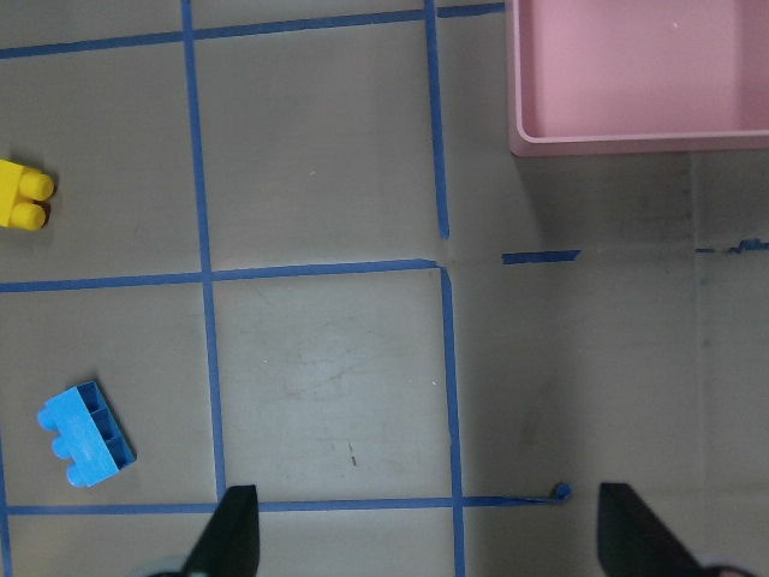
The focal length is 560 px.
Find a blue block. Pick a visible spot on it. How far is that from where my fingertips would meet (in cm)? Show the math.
Where the fingertips would meet: pixel (430, 490), depth ≈ 16.0 cm
Blue block: pixel (91, 439), depth ≈ 54.3 cm
Forward = object depth - fingertip depth = 54.3 - 16.0 = 38.3 cm
Right of the fingertips ≈ -30.1 cm
Down from the fingertips ≈ 8.8 cm
Distance = √(forward² + right² + down²) = √(38.3² + (-30.1)² + 8.8²) = 49.5 cm
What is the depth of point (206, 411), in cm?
57.0
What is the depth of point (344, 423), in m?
0.561
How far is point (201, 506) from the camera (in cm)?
57.5
